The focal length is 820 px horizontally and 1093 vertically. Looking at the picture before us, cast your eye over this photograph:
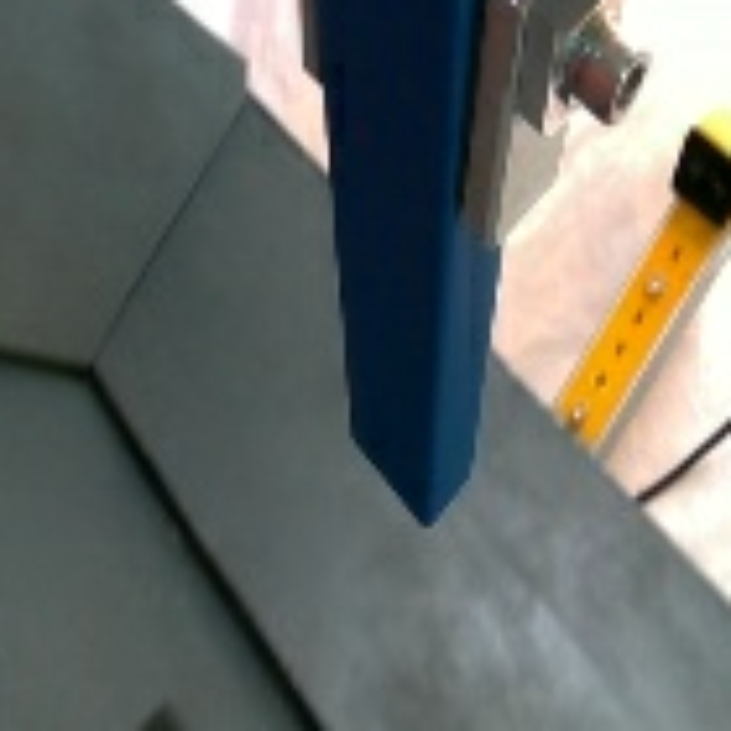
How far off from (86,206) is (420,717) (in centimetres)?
28.5

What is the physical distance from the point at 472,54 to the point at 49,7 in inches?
16.10

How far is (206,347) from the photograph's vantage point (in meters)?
0.494

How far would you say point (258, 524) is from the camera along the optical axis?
43.9 cm

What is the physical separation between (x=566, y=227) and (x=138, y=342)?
1.006 feet

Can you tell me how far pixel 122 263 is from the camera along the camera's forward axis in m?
0.504

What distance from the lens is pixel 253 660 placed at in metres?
0.410

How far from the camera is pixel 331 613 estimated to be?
0.418m

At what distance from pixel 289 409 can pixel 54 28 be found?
0.214 meters

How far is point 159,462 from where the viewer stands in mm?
452

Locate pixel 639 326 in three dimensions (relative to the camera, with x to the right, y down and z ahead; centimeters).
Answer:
(17.9, -2.0, 53.4)

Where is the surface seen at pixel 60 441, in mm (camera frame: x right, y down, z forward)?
(-157, 29, 424)

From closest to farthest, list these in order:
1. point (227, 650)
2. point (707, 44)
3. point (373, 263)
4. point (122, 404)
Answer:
point (373, 263), point (227, 650), point (122, 404), point (707, 44)

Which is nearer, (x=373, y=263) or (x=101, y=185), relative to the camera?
(x=373, y=263)

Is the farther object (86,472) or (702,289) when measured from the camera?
(702,289)

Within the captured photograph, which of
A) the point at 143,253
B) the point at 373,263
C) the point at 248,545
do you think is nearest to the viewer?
the point at 373,263

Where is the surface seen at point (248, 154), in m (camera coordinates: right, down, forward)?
(-0.085, -0.115, 0.583)

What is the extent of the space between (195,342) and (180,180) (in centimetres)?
10.3

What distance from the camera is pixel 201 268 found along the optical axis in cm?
52.4

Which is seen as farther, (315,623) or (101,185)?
(101,185)

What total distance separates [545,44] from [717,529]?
48.9 cm

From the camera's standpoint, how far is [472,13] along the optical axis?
0.370 feet

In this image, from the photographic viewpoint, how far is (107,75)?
1.622ft
